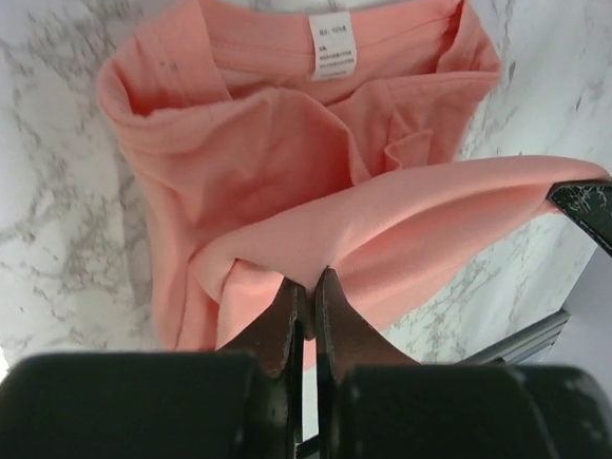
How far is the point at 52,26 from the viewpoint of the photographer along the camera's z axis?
0.151m

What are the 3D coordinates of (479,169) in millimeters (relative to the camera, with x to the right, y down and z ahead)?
(84, -29, 197)

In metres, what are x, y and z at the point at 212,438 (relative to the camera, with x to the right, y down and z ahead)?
(-0.007, 0.016, 0.031)

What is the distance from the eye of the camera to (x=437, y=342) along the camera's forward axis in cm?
49.2

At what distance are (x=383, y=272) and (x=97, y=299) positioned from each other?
0.151m

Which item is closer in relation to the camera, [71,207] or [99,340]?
[71,207]

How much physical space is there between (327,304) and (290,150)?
126 mm

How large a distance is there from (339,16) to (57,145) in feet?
0.466

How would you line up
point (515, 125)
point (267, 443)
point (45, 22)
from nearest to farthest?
1. point (267, 443)
2. point (45, 22)
3. point (515, 125)

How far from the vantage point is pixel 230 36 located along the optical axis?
177mm

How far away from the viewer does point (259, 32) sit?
18.3 cm

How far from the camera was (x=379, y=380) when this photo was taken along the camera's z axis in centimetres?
3.3

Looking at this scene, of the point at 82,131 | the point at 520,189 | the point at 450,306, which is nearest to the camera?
the point at 82,131

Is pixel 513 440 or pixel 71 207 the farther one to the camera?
pixel 71 207

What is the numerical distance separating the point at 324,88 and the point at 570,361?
820 mm

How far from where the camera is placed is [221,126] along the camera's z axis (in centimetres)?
18.2

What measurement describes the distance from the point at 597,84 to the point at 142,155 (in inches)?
16.33

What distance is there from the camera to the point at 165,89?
16.7 cm

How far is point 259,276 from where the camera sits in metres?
0.167

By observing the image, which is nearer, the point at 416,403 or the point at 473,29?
the point at 416,403

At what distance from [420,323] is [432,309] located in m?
0.020

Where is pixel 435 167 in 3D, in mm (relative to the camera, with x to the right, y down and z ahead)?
(60, -29, 191)

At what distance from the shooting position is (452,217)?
0.634 feet
